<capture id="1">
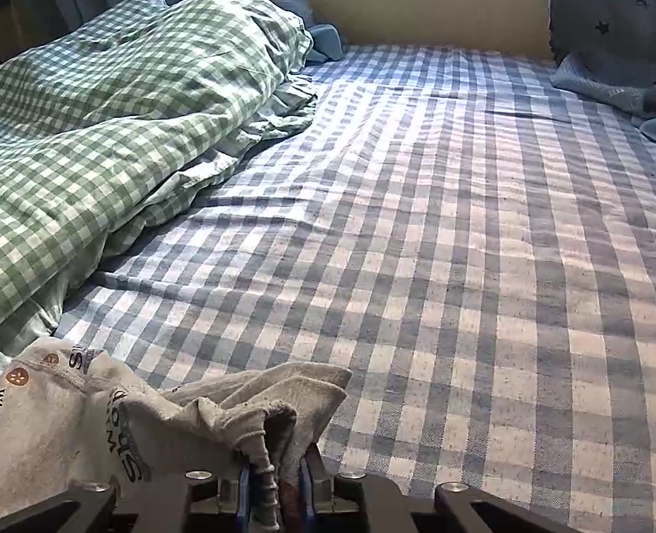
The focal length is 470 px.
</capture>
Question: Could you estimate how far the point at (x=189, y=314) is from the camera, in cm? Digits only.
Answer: 38.9

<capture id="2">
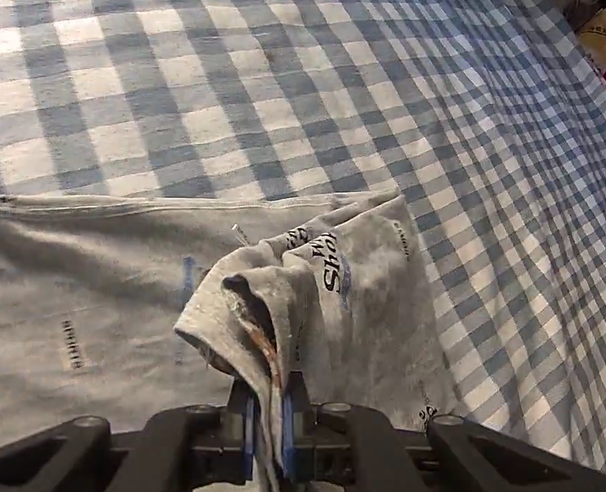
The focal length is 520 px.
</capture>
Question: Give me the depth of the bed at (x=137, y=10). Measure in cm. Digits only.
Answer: 35.2

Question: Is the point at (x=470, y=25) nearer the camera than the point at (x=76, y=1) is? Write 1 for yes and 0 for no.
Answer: 0

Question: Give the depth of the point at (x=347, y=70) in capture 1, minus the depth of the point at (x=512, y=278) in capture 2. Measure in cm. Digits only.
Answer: 41.8

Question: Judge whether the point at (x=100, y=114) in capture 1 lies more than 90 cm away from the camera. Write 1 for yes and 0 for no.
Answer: 0

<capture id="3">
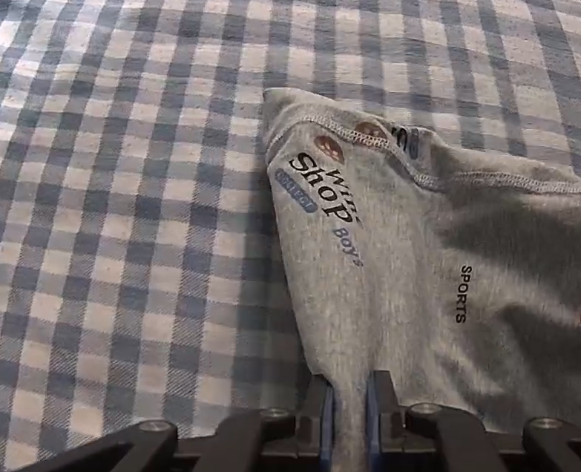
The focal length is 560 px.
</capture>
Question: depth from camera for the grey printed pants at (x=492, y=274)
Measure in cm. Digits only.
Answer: 21.3

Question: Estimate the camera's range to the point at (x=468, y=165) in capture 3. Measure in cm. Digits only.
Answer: 22.2

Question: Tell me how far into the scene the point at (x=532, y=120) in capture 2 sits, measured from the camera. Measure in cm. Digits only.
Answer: 56.7

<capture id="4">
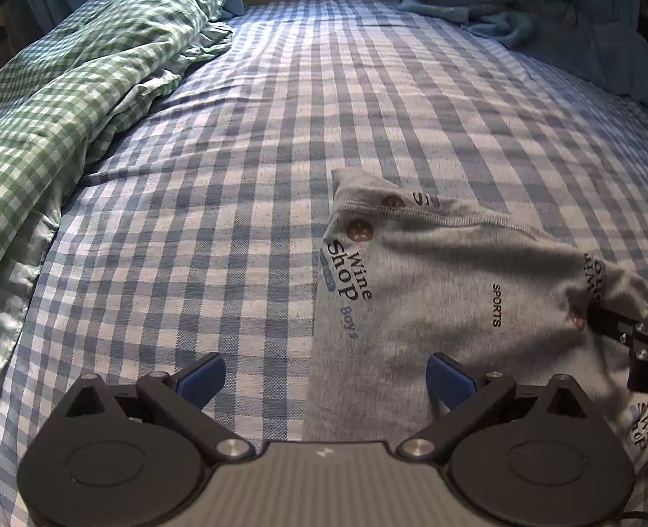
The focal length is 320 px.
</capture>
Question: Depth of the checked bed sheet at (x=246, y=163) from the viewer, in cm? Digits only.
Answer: 27.5

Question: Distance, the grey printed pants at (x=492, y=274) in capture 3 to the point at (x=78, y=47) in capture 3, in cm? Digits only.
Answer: 28.5

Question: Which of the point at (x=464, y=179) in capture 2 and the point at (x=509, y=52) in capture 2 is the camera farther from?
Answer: point at (x=509, y=52) in capture 2

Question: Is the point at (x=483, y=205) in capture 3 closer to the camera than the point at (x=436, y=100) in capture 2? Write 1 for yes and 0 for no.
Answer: 1

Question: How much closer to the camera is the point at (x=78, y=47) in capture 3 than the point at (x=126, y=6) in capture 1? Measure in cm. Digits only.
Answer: 38.3

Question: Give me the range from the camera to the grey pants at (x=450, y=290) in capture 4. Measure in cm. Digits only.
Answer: 16.4

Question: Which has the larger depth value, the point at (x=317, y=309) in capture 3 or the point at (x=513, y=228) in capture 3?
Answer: point at (x=513, y=228) in capture 3

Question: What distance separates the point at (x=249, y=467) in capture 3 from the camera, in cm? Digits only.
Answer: 8.2

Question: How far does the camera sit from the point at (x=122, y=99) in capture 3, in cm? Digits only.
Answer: 31.1

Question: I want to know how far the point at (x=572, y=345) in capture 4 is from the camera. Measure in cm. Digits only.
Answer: 13.5

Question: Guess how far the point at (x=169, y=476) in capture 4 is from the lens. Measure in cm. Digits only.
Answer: 4.4

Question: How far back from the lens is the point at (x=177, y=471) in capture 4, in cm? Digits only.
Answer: 4.6

